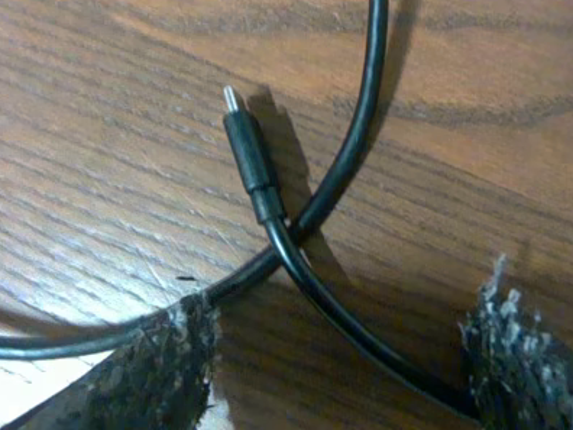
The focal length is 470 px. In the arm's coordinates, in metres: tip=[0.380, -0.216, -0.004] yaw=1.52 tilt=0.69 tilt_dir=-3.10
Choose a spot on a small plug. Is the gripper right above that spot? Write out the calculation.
Small plug: pixel (240, 125)
Spot straight below the gripper: (329, 337)
Offset right in the image: about -0.020 m
Offset up in the image: about 0.047 m
Image right, in the arm's axes = (cos(yaw), sin(yaw)) = (cos(1.52), sin(1.52)) = (0.051, 0.999)
Image up, in the arm's axes = (-sin(yaw), cos(yaw)) = (-0.999, 0.051)
Move = offset right * image right + offset up * image up = -0.020 * (0.051, 0.999) + 0.047 * (-0.999, 0.051) = (-0.048, -0.018) m
Goal = tip + move = (0.380, -0.216) + (-0.048, -0.018) = (0.332, -0.234) m
Distance to move = sqrt((-0.048)^2 + (-0.018)^2) = 0.051 m
Lined up (within 0.02 m)? 0.051 >= 0.02, so no
